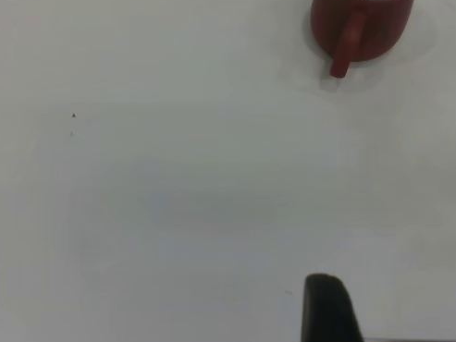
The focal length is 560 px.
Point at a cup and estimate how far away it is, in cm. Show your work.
Location: (359, 16)
Endpoints: (311, 17), (408, 17)
Size in the image = 408 - 311 = 97 px
Real size ~ 9.4 cm
Depth = focal length * real size / size in the image = 560 * 9.4 / 97 = 54.3 cm
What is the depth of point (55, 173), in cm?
53.6
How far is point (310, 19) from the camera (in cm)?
61.2
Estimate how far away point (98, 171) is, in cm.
53.6
